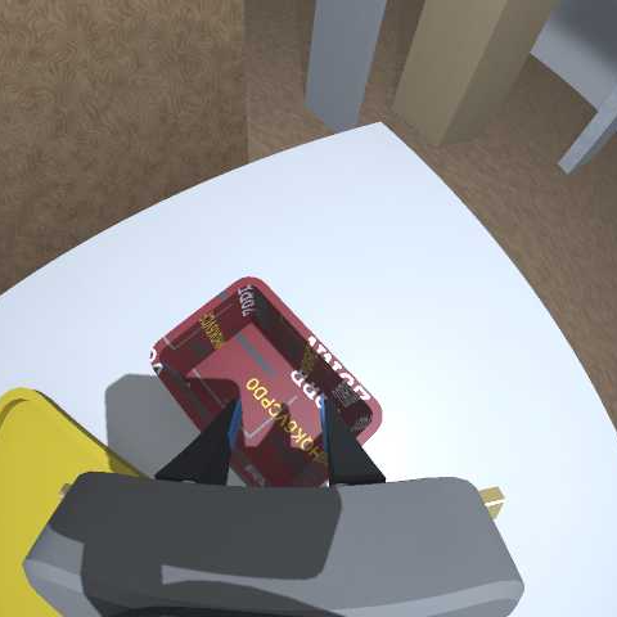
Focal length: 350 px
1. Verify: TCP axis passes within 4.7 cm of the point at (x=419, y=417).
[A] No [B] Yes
[A]
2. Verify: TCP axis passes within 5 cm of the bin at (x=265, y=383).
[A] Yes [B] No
[A]
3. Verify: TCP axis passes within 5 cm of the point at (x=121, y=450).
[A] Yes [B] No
[B]
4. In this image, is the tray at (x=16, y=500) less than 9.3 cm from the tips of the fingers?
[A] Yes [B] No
[B]
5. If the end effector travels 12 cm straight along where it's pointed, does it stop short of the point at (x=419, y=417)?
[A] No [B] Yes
[A]
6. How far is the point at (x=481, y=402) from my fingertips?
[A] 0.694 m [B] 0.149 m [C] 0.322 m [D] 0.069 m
[B]
